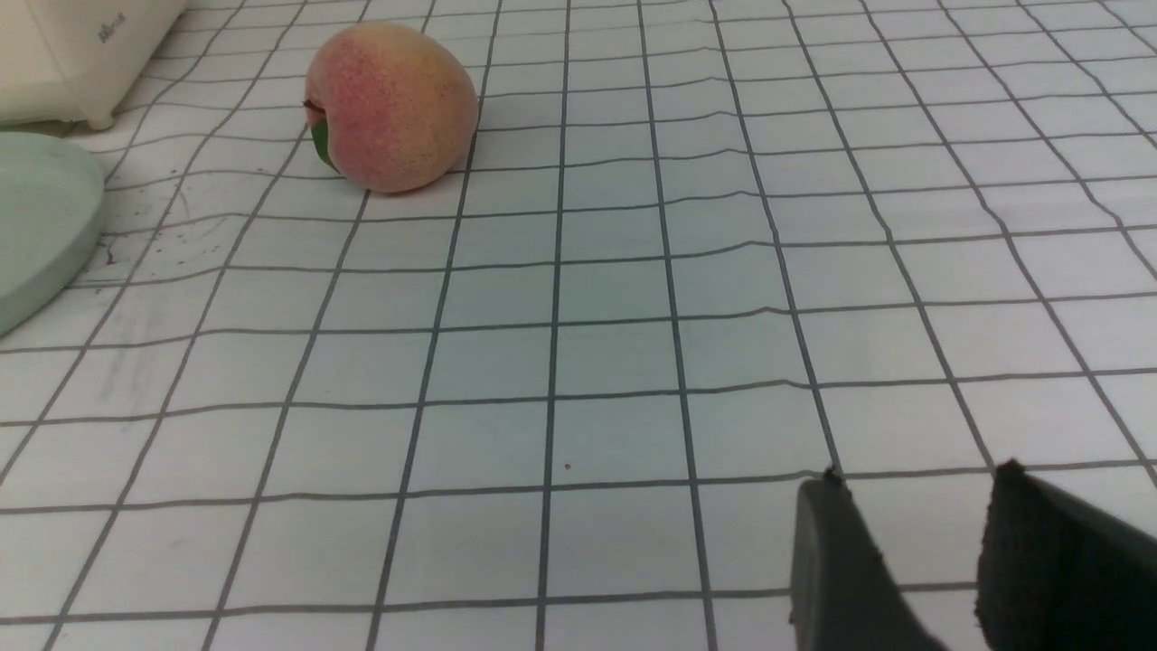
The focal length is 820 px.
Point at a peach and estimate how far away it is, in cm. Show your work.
Location: (391, 98)
Edges: (350, 179), (427, 36)
Apparent size = √((427 - 350)² + (179 - 36)²) = 162 px
Real size ≈ 7.5 cm
Distance = focal length × real size / apparent size = 820 × 7.5 / 162 = 38.0 cm
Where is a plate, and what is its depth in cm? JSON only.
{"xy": [50, 173], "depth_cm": 42.6}
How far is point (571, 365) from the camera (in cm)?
31.0
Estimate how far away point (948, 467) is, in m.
0.264
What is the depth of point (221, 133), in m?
0.460
